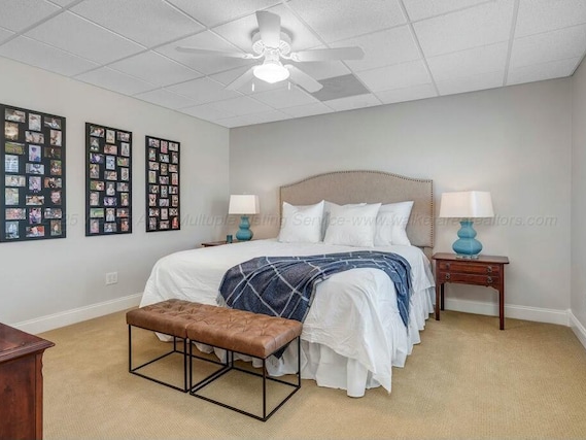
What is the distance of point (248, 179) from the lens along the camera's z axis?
537cm

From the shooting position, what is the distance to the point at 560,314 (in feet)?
11.4

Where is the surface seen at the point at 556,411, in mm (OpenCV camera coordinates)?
(1470, 1068, 1972)

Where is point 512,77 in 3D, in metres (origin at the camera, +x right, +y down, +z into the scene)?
(2.12, -1.38, 3.42)

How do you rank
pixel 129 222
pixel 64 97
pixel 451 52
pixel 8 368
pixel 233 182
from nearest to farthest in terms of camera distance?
pixel 8 368 → pixel 451 52 → pixel 64 97 → pixel 129 222 → pixel 233 182

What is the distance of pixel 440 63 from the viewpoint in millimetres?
3088

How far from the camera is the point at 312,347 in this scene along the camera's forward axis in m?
2.37

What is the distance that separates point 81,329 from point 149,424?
76.7 inches

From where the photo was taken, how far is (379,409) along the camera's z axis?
78.8 inches

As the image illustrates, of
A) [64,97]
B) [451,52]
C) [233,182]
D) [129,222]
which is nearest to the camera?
[451,52]

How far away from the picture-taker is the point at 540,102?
3525 mm

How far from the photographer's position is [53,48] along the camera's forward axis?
9.36 feet

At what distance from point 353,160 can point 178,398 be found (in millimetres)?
3354

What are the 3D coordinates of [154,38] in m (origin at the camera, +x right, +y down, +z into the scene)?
(-1.04, -1.37, 2.67)

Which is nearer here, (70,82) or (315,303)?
(315,303)

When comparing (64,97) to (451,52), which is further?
(64,97)

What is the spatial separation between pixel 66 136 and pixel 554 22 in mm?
4175

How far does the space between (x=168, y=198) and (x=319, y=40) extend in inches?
111

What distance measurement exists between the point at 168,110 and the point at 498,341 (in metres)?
4.43

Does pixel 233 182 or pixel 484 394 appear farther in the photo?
pixel 233 182

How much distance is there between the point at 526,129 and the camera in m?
3.59

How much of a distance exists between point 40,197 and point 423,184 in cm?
390

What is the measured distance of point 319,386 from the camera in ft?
7.43
